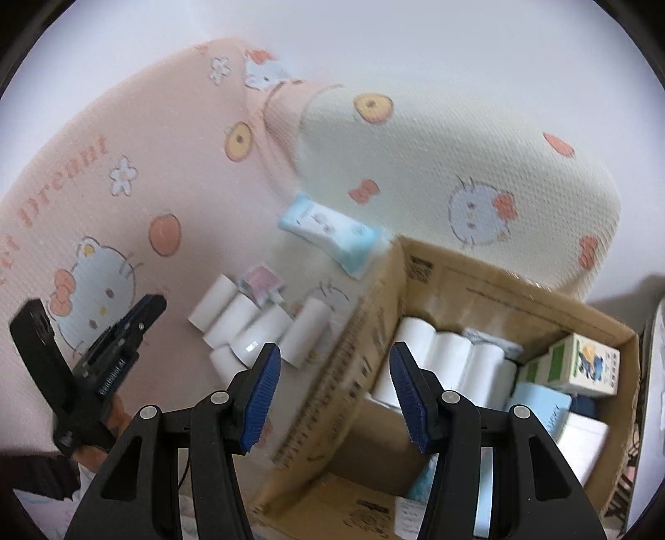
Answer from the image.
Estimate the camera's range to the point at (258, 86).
34.4 centimeters.

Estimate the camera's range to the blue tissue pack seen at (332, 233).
43.2 centimeters.

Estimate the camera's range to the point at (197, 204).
37.2 centimeters.

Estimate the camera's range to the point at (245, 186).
43.4 centimeters.

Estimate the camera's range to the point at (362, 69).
29.6 centimeters.

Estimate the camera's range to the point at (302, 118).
36.4 centimeters.

